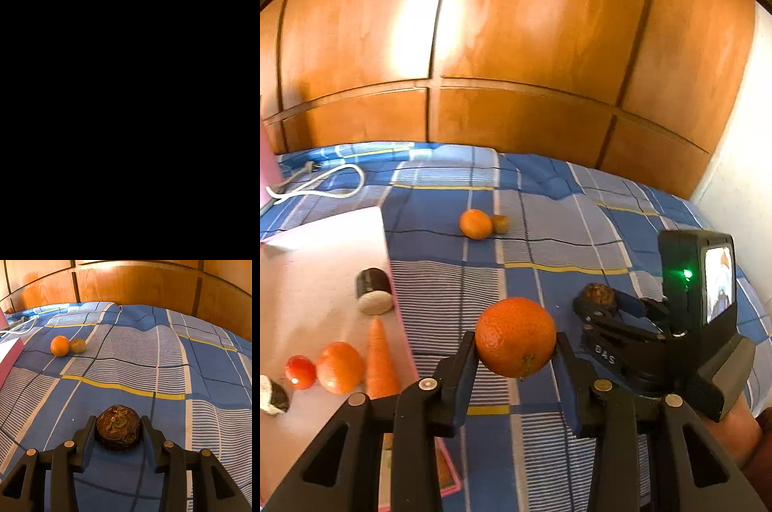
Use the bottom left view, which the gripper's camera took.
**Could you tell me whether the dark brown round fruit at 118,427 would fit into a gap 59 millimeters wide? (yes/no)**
Yes.

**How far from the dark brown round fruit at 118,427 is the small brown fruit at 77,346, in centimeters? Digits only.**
14.7

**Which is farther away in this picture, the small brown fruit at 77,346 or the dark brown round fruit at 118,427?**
small brown fruit

